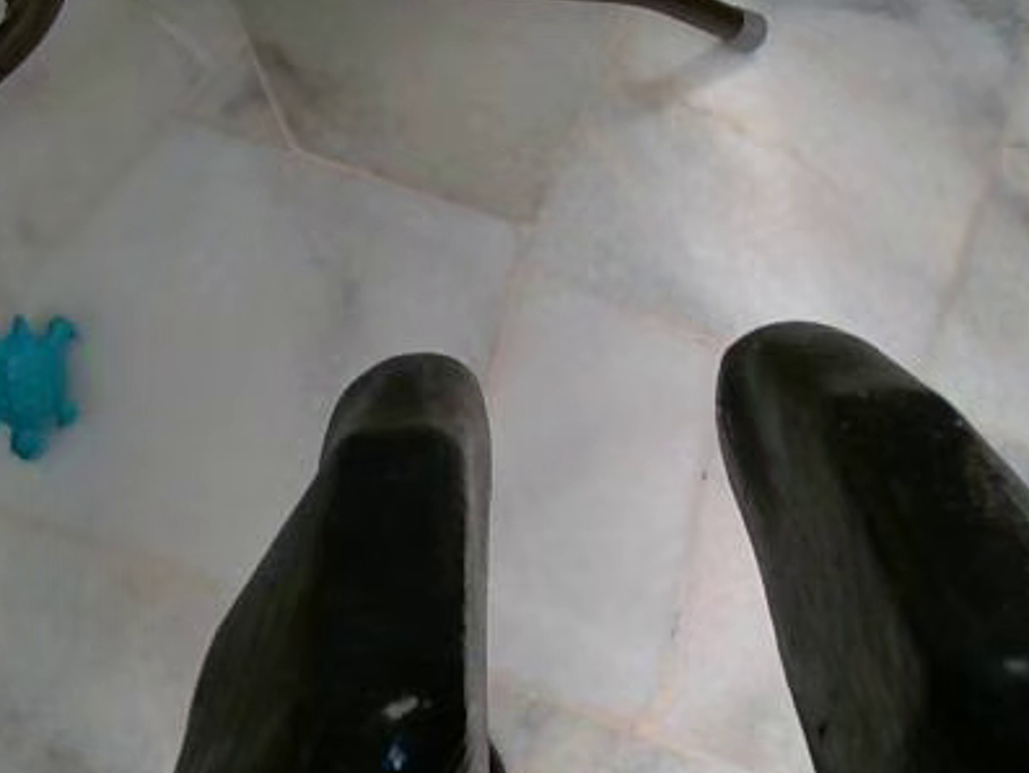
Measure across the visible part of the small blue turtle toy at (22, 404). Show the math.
Actual size ≈ 9.3 cm
Opposite edges: (22, 315), (22, 457)
Size in the image = 457 - 315 = 142 px
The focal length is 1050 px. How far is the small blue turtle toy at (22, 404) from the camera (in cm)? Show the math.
Distance = focal length × actual size / size in the image = 1050 × 9.3 / 142 = 68.8 cm
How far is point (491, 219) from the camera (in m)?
0.70
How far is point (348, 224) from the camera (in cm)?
70.2
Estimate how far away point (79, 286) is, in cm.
69.4
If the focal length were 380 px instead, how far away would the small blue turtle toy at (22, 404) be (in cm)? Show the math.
Distance = focal length × actual size / size in the image = 380 × 9.3 / 142 = 24.9 cm
